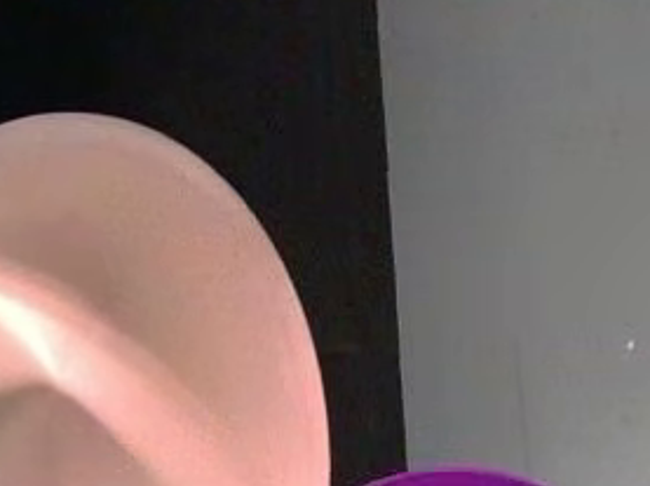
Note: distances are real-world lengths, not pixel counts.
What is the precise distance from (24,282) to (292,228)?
6.32 inches

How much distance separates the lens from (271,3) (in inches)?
15.12

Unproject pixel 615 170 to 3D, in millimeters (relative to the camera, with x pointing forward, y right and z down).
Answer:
(688, 220, -55)

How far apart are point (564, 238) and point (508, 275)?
54 mm

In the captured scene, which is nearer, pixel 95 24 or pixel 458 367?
pixel 95 24

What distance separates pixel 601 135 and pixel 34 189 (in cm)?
57.9

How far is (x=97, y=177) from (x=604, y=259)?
1.835 feet

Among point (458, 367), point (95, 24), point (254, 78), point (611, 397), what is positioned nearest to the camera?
point (95, 24)

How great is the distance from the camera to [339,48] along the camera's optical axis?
0.425 meters

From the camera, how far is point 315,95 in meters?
0.404

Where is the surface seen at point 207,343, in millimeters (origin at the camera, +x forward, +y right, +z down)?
(234, -29, 26)

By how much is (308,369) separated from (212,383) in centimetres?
2.6

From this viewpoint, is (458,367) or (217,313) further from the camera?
(458,367)

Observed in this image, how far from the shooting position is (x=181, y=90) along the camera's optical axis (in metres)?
0.329

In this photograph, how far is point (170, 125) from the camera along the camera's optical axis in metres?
0.322

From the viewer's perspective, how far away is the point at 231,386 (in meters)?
0.236

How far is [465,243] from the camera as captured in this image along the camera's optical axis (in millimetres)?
746

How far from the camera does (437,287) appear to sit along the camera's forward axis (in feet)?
2.480

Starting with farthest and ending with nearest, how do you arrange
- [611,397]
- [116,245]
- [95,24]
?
[611,397] > [95,24] > [116,245]

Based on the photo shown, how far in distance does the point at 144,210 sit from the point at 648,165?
549 mm

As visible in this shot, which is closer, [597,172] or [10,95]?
[10,95]

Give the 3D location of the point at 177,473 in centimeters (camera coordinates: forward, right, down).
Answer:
(23.9, -3.8, 5.9)

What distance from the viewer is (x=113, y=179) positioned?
193mm
